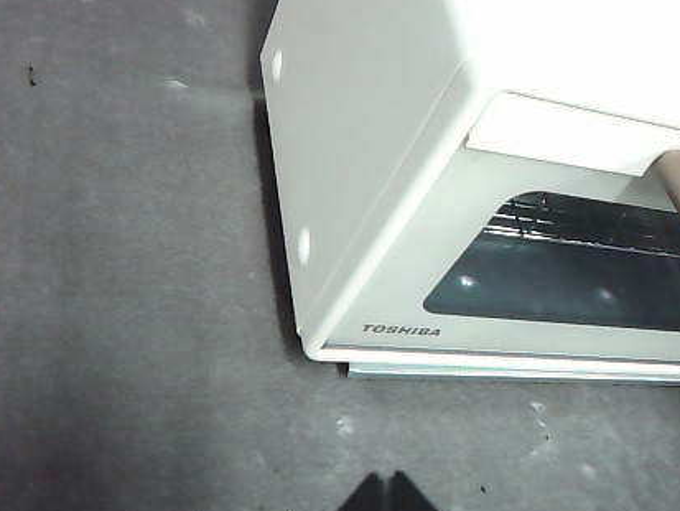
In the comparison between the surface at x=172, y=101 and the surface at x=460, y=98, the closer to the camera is the surface at x=460, y=98.
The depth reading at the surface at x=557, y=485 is 393 mm.
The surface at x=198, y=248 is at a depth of 408 mm.
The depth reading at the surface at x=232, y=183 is 446 mm.
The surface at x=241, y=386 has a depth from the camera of 365 mm.
